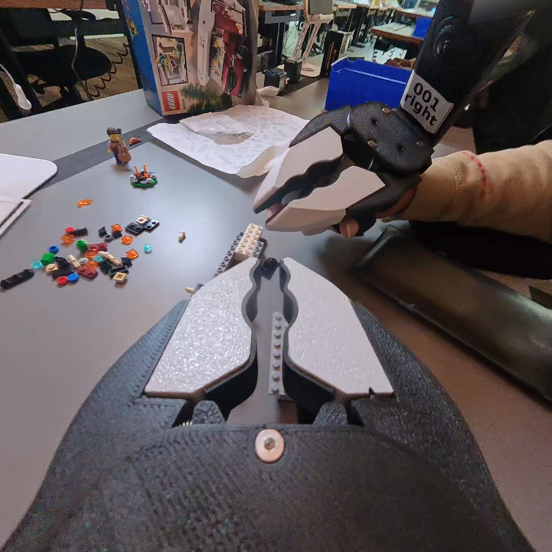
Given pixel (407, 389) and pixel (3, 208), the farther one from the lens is pixel (3, 208).
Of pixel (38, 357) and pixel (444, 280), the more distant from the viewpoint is pixel (444, 280).
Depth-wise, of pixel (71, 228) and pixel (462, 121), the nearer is pixel (71, 228).
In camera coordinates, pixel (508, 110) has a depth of 31.1 in.
